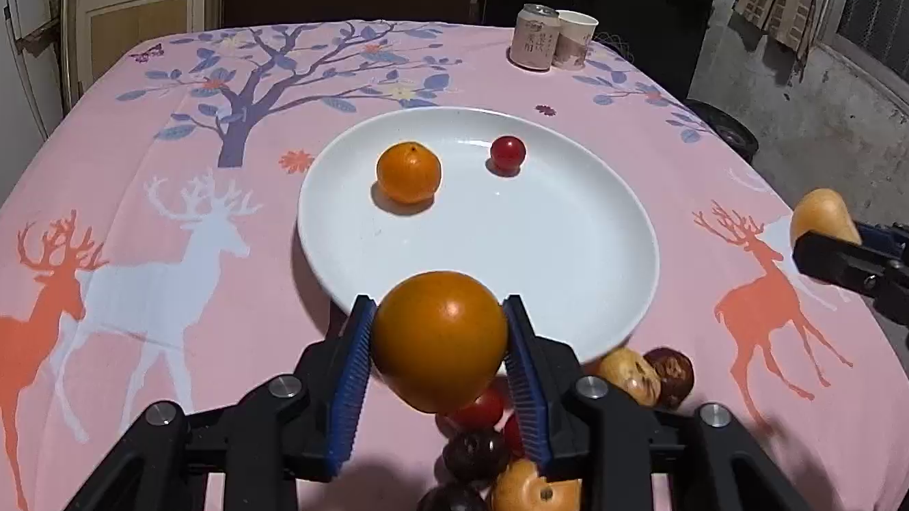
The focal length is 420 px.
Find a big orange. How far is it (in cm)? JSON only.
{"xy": [441, 326], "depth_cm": 9.7}
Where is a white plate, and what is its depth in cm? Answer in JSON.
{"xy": [558, 233], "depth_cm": 31.6}
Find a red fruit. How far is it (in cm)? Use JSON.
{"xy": [482, 412], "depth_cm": 18.7}
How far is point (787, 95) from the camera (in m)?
1.13
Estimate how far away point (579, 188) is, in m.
0.35
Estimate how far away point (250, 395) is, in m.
0.07
